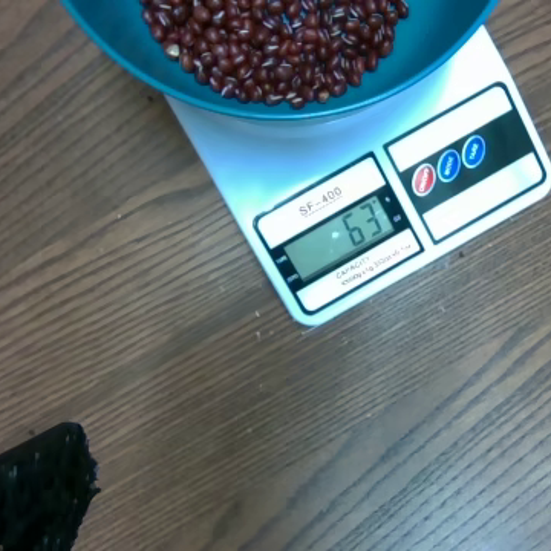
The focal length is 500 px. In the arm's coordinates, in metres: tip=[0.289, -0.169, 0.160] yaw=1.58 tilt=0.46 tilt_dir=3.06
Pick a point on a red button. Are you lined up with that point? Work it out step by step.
Red button: at (424, 176)
Going straight down, the gripper lands at: (321, 343)
Offset right in the image ≈ 0.050 m
Offset up in the image ≈ 0.085 m
Image right, in the arm's axes = (cos(yaw), sin(yaw)) = (cos(1.58), sin(1.58)) = (-0.009, 1.000)
Image up, in the arm's axes = (-sin(yaw), cos(yaw)) = (-1.000, -0.009)
Move = offset right · image right + offset up · image up = 0.050 · (-0.009, 1.000) + 0.085 · (-1.000, -0.009) = (-0.085, 0.049) m
Target = tip + move = (0.289, -0.169) + (-0.085, 0.049) = (0.204, -0.120) m
Length of the move = √((-0.085)² + 0.049²) = 0.098 m
Lined up (within 0.02 m)? 0.098 ≥ 0.02, so no
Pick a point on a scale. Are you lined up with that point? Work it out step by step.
Scale: at (363, 190)
Going straight down, the gripper lands at: (321, 343)
Offset right in the image ≈ 0.019 m
Offset up in the image ≈ 0.077 m
Image right, in the arm's axes = (cos(yaw), sin(yaw)) = (cos(1.58), sin(1.58)) = (-0.009, 1.000)
Image up, in the arm's axes = (-sin(yaw), cos(yaw)) = (-1.000, -0.009)
Move = offset right · image right + offset up · image up = 0.019 · (-0.009, 1.000) + 0.077 · (-1.000, -0.009) = (-0.077, 0.018) m
Target = tip + move = (0.289, -0.169) + (-0.077, 0.018) = (0.212, -0.151) m
Length of the move = √((-0.077)² + 0.018²) = 0.079 m
Lined up (within 0.02 m)? 0.079 ≥ 0.02, so no
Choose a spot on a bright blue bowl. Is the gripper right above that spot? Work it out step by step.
Bright blue bowl: at (443, 23)
Going straight down, the gripper lands at: (321, 343)
Offset right in the image ≈ 0.045 m
Offset up in the image ≈ 0.133 m
Image right, in the arm's axes = (cos(yaw), sin(yaw)) = (cos(1.58), sin(1.58)) = (-0.009, 1.000)
Image up, in the arm's axes = (-sin(yaw), cos(yaw)) = (-1.000, -0.009)
Move = offset right · image right + offset up · image up = 0.045 · (-0.009, 1.000) + 0.133 · (-1.000, -0.009) = (-0.133, 0.044) m
Target = tip + move = (0.289, -0.169) + (-0.133, 0.044) = (0.156, -0.125) m
Length of the move = √((-0.133)² + 0.044²) = 0.140 m
Lined up (within 0.02 m)? 0.140 ≥ 0.02, so no
